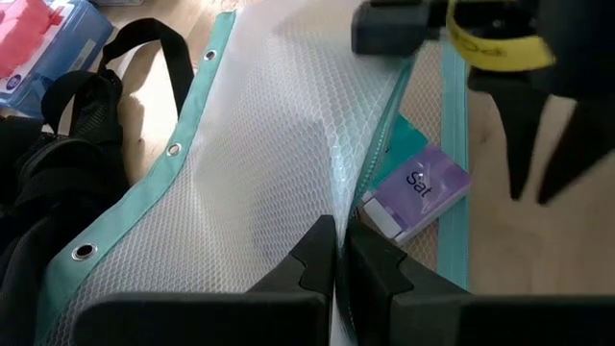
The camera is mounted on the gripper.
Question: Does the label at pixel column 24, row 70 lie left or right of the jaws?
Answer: left

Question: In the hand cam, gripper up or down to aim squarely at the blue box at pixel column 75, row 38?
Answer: up

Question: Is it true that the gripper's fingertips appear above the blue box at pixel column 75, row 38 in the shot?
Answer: no

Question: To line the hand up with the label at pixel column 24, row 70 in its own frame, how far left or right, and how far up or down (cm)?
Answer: left 33.9, up 4.8

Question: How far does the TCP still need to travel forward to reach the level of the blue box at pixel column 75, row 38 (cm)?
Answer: 30.6

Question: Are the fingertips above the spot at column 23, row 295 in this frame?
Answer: yes

